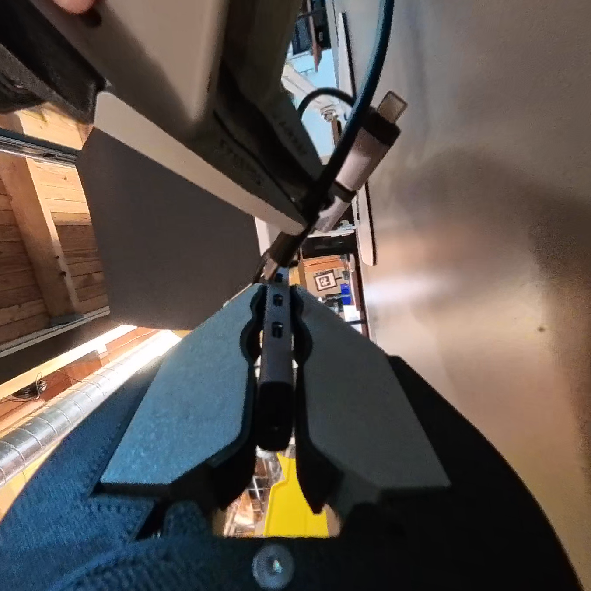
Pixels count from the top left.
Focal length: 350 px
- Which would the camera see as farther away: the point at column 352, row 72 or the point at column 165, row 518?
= point at column 352, row 72
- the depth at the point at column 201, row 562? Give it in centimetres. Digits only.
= 5
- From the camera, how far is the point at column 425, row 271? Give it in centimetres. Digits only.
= 15
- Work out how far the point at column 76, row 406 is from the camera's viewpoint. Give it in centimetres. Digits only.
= 225
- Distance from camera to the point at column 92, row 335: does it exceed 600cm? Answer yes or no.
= no
